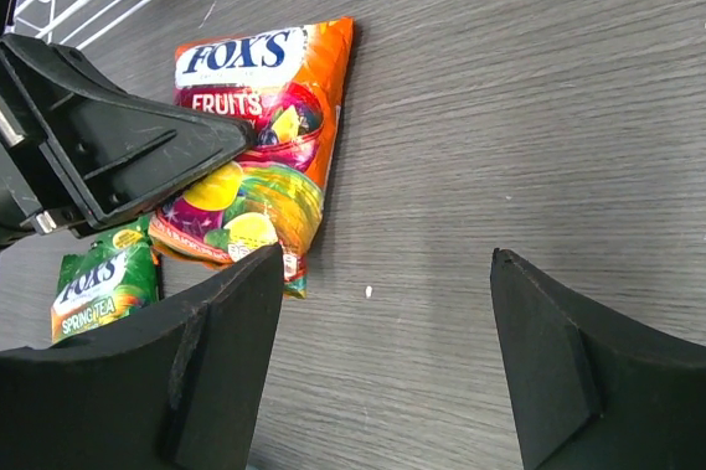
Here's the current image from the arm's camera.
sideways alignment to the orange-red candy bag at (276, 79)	5.5 cm left
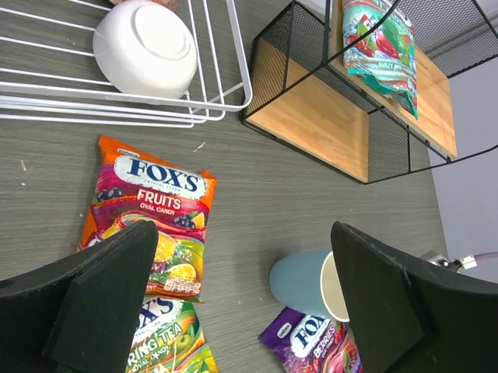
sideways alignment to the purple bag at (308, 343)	8.0 cm right
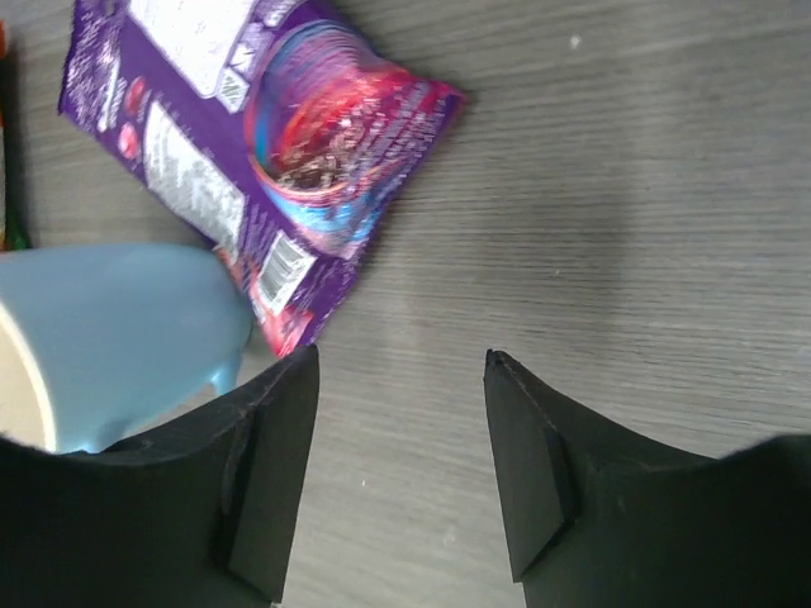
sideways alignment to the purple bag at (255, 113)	5.1 cm left
